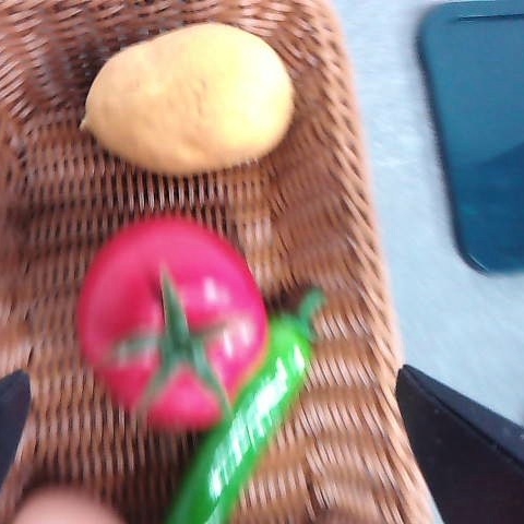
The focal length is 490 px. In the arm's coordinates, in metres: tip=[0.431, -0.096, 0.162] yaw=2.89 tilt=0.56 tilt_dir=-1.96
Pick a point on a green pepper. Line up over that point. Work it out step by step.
Green pepper: pixel (227, 455)
Going straight down, the gripper lands at: (204, 375)
Error right in the picture ≈ 0.012 m
Error up in the picture ≈ -0.036 m
Picture right, in the arm's axes = (cos(yaw), sin(yaw)) = (cos(2.89), sin(2.89)) = (-0.969, 0.249)
Picture up, in the arm's axes = (-sin(yaw), cos(yaw)) = (-0.249, -0.969)
Move = error right × picture right + error up × picture up = 0.012 × (-0.969, 0.249) + (-0.036) × (-0.249, -0.969) = (-0.003, 0.038) m
Goal = tip + move = (0.431, -0.096) + (-0.003, 0.038) = (0.428, -0.058) m
Length of the move = √((-0.003)² + 0.038²) = 0.038 m
Lined up before moving (within 0.02 m)? 0.038 ≥ 0.02, so no
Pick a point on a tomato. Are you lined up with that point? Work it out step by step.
Tomato: pixel (171, 321)
Going straight down, the gripper lands at: (204, 375)
Error right in the picture ≈ -0.012 m
Error up in the picture ≈ 0.020 m
Picture right, in the arm's axes = (cos(yaw), sin(yaw)) = (cos(2.89), sin(2.89)) = (-0.969, 0.249)
Picture up, in the arm's axes = (-sin(yaw), cos(yaw)) = (-0.249, -0.969)
Move = error right × picture right + error up × picture up = -0.012 × (-0.969, 0.249) + 0.020 × (-0.249, -0.969) = (0.007, -0.022) m
Goal = tip + move = (0.431, -0.096) + (0.007, -0.022) = (0.438, -0.118) m
Length of the move = √(0.007² + (-0.022)²) = 0.023 m
Lined up (within 0.02 m)? 0.023 ≥ 0.02, so no
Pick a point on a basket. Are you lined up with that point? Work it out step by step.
Basket: pixel (7, 197)
Going straight down, the gripper lands at: (204, 375)
Error right in the picture ≈ -0.094 m
Error up in the picture ≈ 0.084 m
Picture right, in the arm's axes = (cos(yaw), sin(yaw)) = (cos(2.89), sin(2.89)) = (-0.969, 0.249)
Picture up, in the arm's axes = (-sin(yaw), cos(yaw)) = (-0.249, -0.969)
Move = error right × picture right + error up × picture up = -0.094 × (-0.969, 0.249) + 0.084 × (-0.249, -0.969) = (0.070, -0.105) m
Goal = tip + move = (0.431, -0.096) + (0.070, -0.105) = (0.501, -0.201) m
Length of the move = √(0.070² + (-0.105)²) = 0.126 m
Lined up (within 0.02 m)? 0.126 ≥ 0.02, so no
